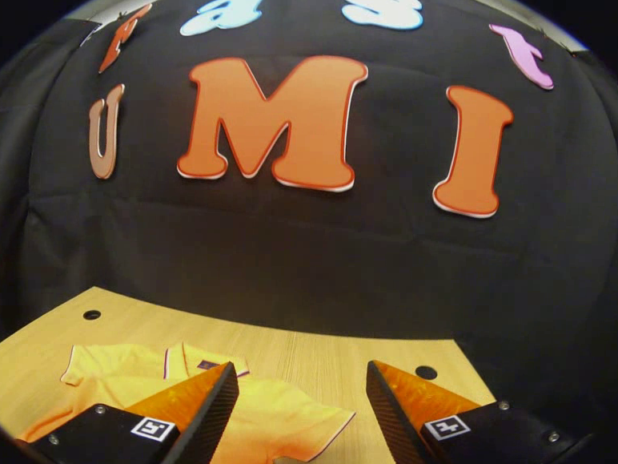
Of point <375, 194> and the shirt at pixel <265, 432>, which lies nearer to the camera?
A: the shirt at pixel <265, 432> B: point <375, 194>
A
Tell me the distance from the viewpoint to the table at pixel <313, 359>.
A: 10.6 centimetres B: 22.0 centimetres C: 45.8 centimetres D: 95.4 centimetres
C
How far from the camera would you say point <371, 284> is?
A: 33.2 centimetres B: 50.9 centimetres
B
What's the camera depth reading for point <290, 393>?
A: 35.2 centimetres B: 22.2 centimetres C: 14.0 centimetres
A
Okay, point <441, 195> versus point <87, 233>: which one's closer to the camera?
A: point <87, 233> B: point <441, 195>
B
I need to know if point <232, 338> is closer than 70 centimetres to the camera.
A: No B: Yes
B
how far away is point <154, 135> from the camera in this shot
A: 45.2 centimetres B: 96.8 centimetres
A
